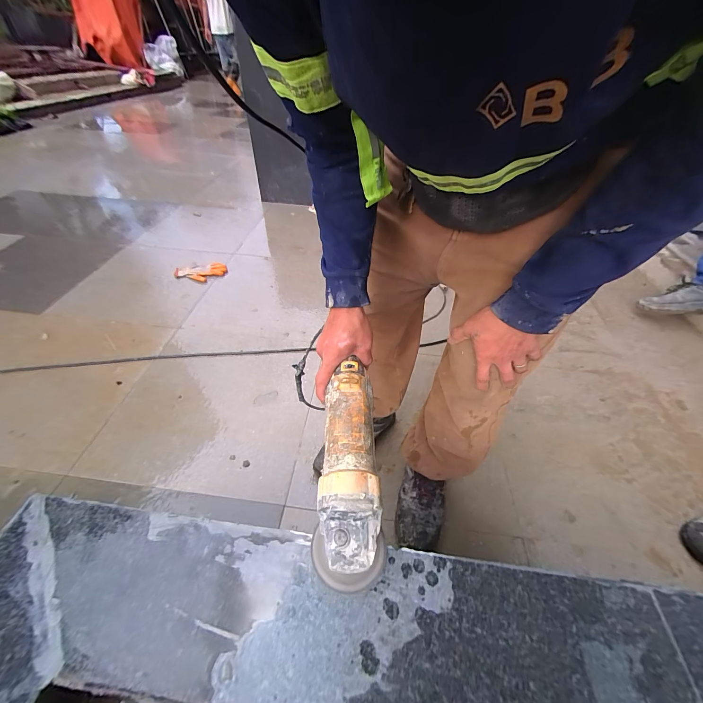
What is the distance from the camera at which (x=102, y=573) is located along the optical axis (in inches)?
13.69

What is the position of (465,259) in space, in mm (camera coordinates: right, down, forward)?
(166, -133, 441)

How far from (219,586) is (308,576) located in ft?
0.331

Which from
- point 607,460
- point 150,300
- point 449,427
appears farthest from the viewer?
point 150,300

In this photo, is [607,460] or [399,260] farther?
[607,460]

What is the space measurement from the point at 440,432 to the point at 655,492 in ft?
2.281

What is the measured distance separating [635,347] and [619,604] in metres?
1.250

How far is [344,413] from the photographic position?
15.08 inches

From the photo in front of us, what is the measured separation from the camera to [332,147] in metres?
0.342

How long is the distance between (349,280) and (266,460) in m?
0.651

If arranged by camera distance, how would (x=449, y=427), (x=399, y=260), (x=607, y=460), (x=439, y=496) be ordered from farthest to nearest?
(x=607, y=460), (x=439, y=496), (x=449, y=427), (x=399, y=260)

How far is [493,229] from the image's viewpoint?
0.394 m

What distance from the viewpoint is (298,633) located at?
0.320m

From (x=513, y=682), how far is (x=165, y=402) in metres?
1.022

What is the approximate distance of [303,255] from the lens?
1610 millimetres

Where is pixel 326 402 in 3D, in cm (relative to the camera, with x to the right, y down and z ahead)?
(-3.4, 6.9, 41.0)

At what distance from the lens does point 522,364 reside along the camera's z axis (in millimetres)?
453

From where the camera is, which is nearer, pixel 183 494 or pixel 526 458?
pixel 183 494

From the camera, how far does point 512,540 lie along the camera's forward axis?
0.726 metres

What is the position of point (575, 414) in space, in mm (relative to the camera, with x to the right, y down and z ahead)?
(727, 204, 984)

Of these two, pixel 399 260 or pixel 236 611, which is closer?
pixel 236 611

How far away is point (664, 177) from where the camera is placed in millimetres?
251

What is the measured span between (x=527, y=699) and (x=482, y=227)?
1.664ft
